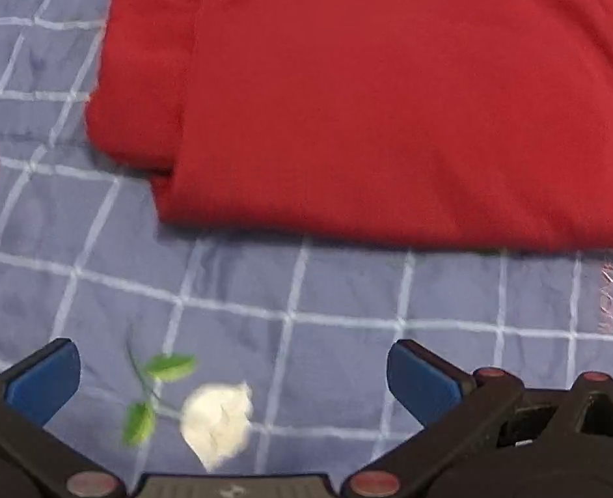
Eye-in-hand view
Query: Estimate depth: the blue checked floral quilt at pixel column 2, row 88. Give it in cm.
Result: approximately 29.8 cm
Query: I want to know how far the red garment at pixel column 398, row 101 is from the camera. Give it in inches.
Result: approximately 11.6 in
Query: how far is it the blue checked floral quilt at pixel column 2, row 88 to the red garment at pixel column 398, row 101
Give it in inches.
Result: approximately 11.3 in
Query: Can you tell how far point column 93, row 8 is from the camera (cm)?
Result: approximately 32.2 cm
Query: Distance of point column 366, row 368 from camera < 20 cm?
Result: no
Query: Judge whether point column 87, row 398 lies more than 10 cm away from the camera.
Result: yes
